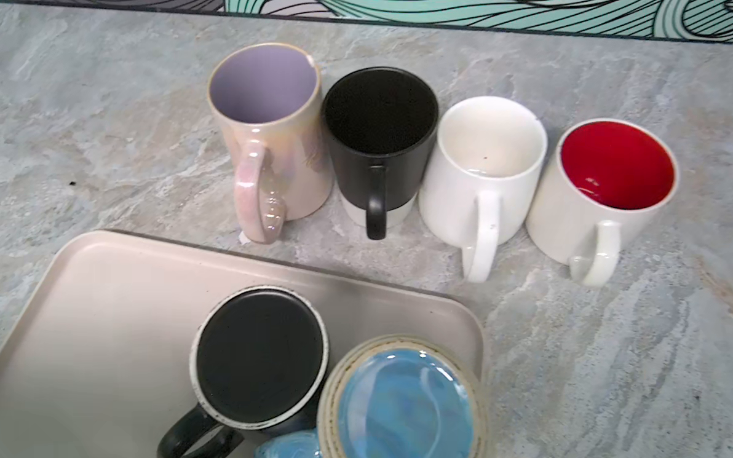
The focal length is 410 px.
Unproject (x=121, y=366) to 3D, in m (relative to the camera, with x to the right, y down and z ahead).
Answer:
(-0.198, 0.104, 0.314)

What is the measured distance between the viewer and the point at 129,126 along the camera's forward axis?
464 mm

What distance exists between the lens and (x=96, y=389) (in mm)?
304

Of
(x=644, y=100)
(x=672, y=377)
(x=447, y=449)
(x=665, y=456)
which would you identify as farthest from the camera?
(x=644, y=100)

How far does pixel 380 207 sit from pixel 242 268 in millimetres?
142

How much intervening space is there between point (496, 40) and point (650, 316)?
1.139ft

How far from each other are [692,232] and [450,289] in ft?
0.74

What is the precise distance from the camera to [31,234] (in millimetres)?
382

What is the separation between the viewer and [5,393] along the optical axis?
11.76 inches

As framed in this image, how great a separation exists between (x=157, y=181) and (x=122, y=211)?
0.04 meters

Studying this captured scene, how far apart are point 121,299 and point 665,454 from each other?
43.8cm

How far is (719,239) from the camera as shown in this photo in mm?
391

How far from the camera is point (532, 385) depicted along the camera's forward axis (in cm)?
31.8

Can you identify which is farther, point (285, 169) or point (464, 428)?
point (285, 169)

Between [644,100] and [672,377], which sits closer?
[672,377]

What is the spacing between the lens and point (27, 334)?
0.33 metres

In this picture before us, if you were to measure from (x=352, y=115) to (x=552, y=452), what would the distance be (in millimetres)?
290

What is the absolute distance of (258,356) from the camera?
22.9 centimetres

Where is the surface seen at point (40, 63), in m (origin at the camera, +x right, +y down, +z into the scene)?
(-0.411, -0.192, 0.519)

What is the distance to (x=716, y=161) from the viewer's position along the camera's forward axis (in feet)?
1.45

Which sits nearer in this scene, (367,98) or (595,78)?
(367,98)

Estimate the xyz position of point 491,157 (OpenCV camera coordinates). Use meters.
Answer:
(0.108, -0.056, 0.380)

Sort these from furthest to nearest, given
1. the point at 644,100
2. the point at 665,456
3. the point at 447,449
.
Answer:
the point at 644,100 > the point at 665,456 > the point at 447,449
